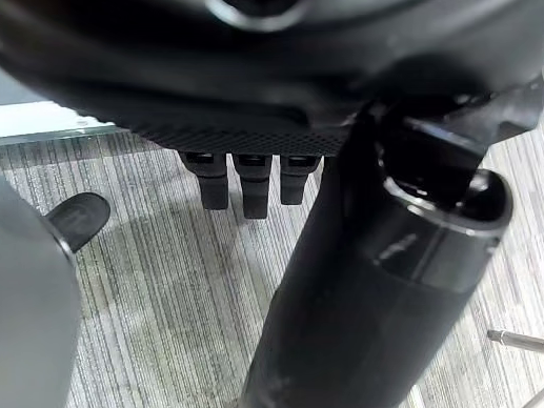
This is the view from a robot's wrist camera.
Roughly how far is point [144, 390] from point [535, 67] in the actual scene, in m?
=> My estimate is 0.701 m.
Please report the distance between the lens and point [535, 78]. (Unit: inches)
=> 2.3 in or so.
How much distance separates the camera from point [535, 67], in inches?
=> 2.1 in, roughly.
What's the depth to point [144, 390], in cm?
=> 58.6 cm or so.
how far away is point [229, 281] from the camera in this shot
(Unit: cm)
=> I'd say 66.3 cm.
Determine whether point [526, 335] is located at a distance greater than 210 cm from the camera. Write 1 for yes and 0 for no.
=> 0
